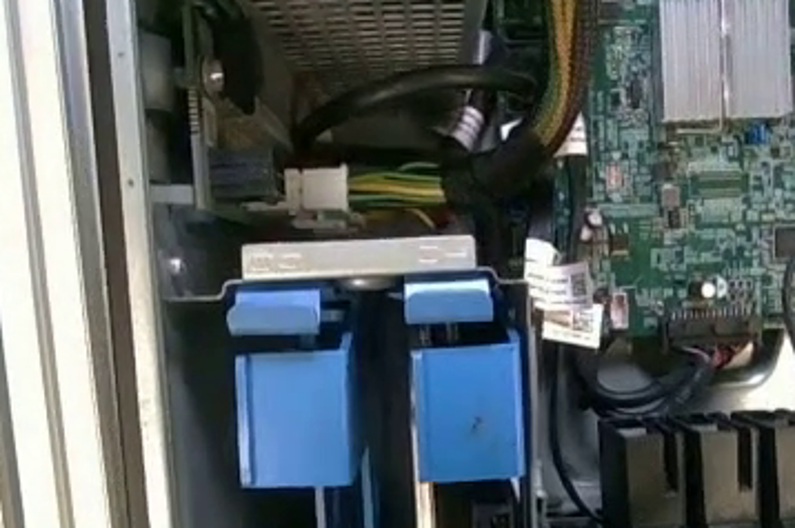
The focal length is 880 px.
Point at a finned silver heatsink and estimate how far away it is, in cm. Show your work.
Position in the image: (725, 38)
Opposite edges: (658, 57), (791, 51)
Size in pixels = sqrt((791 - 658)**2 + (57 - 51)**2) = 133 px
Physical size ~ 4.5 cm
Distance from the camera = focal length * physical size / size in pixels = 880 * 4.5 / 133 = 29.8 cm
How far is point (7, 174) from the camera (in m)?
0.32
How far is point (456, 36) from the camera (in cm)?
21.3
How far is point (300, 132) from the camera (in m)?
0.23
